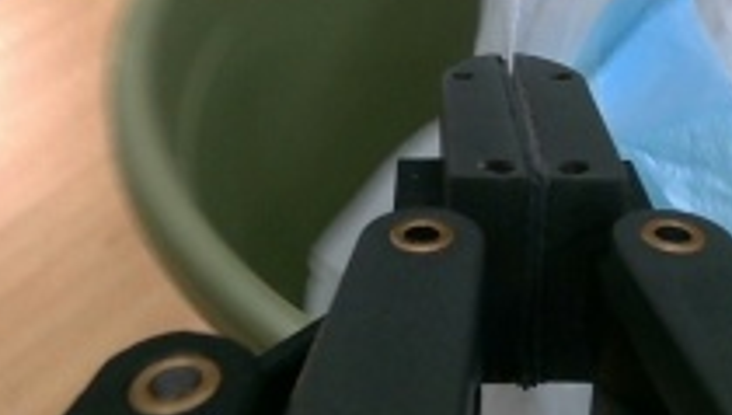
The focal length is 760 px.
Locate the bin and estimate the distance from the camera (cm). Answer: [245, 74], 23.0 centimeters
